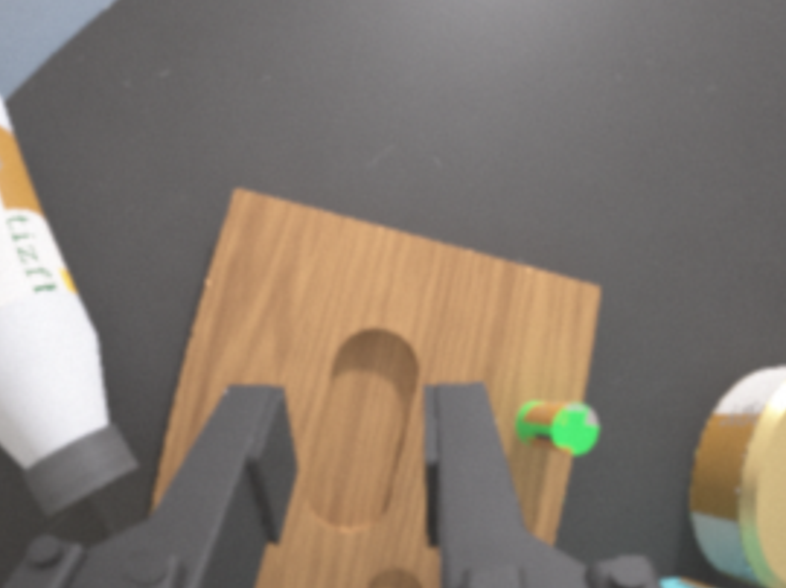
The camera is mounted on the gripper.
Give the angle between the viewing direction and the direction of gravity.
13°

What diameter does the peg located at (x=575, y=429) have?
1.3 cm

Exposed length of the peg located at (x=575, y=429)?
2.6 cm

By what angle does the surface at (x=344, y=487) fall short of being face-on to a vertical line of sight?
0°

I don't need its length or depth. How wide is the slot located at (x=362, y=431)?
2.5 cm

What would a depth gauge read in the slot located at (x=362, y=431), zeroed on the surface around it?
0.6 cm

